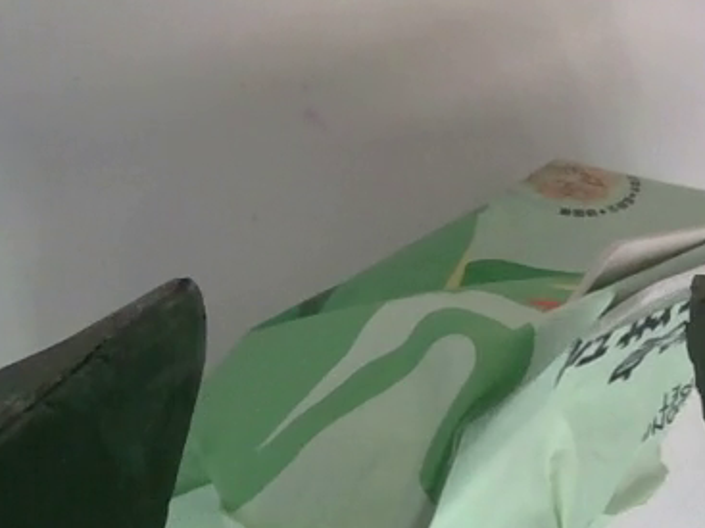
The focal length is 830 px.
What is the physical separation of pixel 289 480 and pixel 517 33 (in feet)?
0.762

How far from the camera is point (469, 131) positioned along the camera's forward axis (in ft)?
1.109

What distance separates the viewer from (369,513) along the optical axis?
17.7 centimetres

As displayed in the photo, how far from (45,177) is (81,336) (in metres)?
0.183

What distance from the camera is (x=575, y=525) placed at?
22.0 cm

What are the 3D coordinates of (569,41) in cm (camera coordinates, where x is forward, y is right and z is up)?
(35.7, 9.8, 10.0)

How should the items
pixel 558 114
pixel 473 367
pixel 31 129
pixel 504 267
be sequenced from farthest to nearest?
1. pixel 558 114
2. pixel 31 129
3. pixel 504 267
4. pixel 473 367

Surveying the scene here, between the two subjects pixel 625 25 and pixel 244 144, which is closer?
pixel 244 144

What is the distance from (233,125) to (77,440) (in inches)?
8.48

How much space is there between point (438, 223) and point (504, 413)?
0.159m

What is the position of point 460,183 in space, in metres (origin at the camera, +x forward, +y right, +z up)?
(0.335, 0.045, 0.033)

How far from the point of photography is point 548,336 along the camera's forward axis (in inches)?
7.32

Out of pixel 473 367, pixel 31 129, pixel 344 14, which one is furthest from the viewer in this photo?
pixel 344 14

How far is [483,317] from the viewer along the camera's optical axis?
19.3 centimetres

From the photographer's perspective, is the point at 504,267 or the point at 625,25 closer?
the point at 504,267

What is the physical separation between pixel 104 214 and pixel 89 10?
0.236ft

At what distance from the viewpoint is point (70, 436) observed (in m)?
0.103

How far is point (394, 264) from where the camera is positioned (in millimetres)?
288

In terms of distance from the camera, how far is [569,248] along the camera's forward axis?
26.0cm

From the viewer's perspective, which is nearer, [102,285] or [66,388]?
[66,388]

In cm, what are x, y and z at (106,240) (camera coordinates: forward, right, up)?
(29.2, -8.2, 0.8)

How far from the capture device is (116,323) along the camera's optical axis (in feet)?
0.410

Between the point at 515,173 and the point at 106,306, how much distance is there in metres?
0.168
